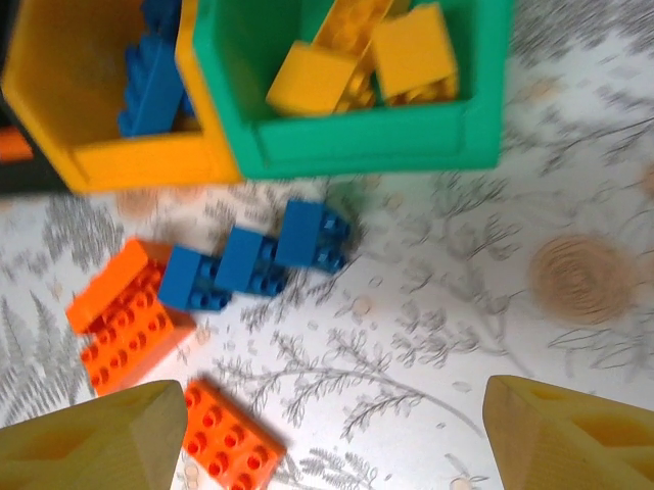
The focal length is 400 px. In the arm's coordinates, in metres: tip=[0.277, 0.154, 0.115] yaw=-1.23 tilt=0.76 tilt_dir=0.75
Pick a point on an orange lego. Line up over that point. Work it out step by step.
Orange lego: pixel (232, 448)
Where the gripper would land: (412, 369)
Offset right in the picture ≈ -0.087 m
Offset up in the picture ≈ -0.037 m
Picture right, in the arm's axes = (cos(yaw), sin(yaw)) = (cos(-1.23), sin(-1.23)) = (0.334, -0.942)
Picture up, in the arm's axes = (-sin(yaw), cos(yaw)) = (0.942, 0.334)
Move = offset right · picture right + offset up · picture up = -0.087 · (0.334, -0.942) + (-0.037) · (0.942, 0.334) = (-0.064, 0.070) m
Goal = tip + move = (0.277, 0.154) + (-0.064, 0.070) = (0.213, 0.224) m
Length of the move = √((-0.064)² + 0.070²) = 0.095 m
Lined up before moving (within 0.02 m)? 0.095 ≥ 0.02, so no
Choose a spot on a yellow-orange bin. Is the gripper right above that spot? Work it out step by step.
Yellow-orange bin: pixel (64, 77)
Where the gripper would land: (412, 369)
Offset right in the picture ≈ -0.176 m
Offset up in the picture ≈ 0.163 m
Picture right, in the arm's axes = (cos(yaw), sin(yaw)) = (cos(-1.23), sin(-1.23)) = (0.334, -0.942)
Picture up, in the arm's axes = (-sin(yaw), cos(yaw)) = (0.942, 0.334)
Move = offset right · picture right + offset up · picture up = -0.176 · (0.334, -0.942) + 0.163 · (0.942, 0.334) = (0.095, 0.220) m
Goal = tip + move = (0.277, 0.154) + (0.095, 0.220) = (0.372, 0.374) m
Length of the move = √(0.095² + 0.220²) = 0.240 m
Lined up (within 0.02 m)? 0.240 ≥ 0.02, so no
